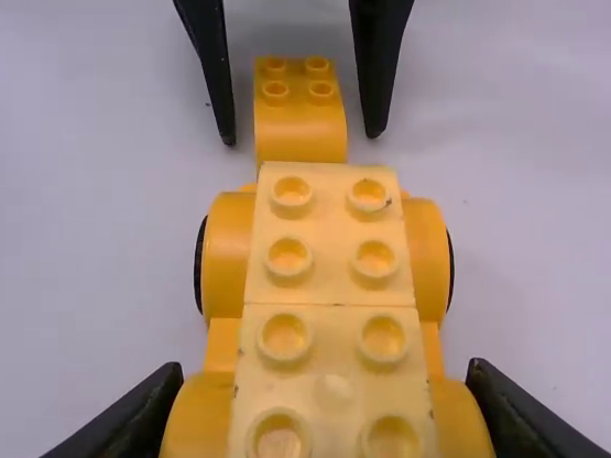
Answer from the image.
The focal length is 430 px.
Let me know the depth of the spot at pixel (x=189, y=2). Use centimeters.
13.5 centimeters
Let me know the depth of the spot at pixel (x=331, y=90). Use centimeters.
15.1 centimeters
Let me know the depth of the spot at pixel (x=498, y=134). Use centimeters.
17.8 centimeters
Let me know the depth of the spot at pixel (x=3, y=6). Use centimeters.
22.2 centimeters
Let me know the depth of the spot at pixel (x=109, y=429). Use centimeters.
6.6 centimeters
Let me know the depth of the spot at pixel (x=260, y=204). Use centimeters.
9.2 centimeters
